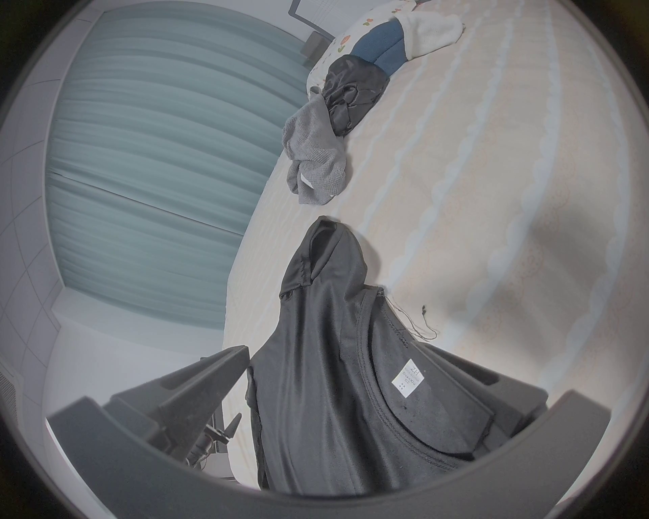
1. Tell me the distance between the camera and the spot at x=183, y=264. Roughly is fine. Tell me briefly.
The depth is 1520 mm.
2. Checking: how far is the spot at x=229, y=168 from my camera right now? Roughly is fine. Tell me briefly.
It's about 1194 mm away.
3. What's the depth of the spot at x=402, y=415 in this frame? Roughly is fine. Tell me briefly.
113 mm.
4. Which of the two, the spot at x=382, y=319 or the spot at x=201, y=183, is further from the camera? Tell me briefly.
The spot at x=201, y=183 lies farther out.
